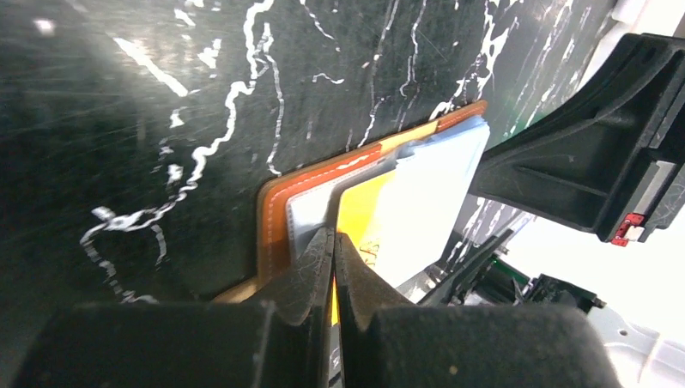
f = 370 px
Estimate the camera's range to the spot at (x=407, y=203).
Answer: 17.9 cm.
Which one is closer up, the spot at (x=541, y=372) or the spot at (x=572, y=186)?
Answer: The spot at (x=541, y=372).
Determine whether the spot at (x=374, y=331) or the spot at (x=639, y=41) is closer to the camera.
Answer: The spot at (x=374, y=331).
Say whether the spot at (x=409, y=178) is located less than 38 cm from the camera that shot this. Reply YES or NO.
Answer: YES.
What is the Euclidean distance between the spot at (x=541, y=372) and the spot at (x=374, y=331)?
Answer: 1.4 cm.
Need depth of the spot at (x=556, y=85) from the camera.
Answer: 33.4 cm.
